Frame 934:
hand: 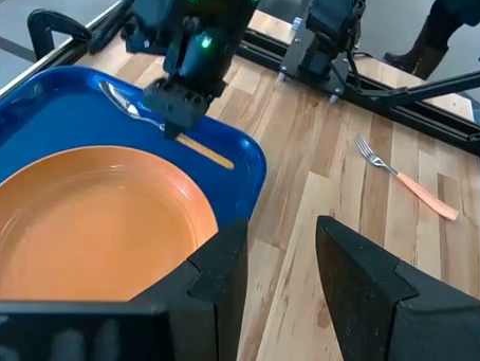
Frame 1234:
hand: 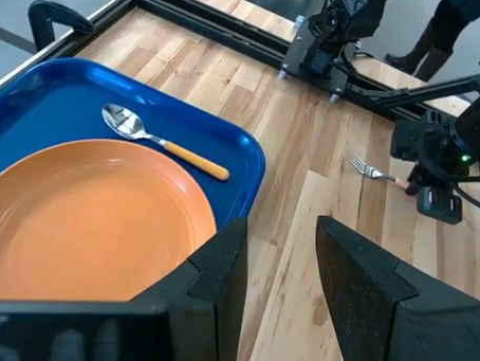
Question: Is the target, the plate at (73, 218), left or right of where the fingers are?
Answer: left

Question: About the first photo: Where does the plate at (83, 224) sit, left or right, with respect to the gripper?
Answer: left

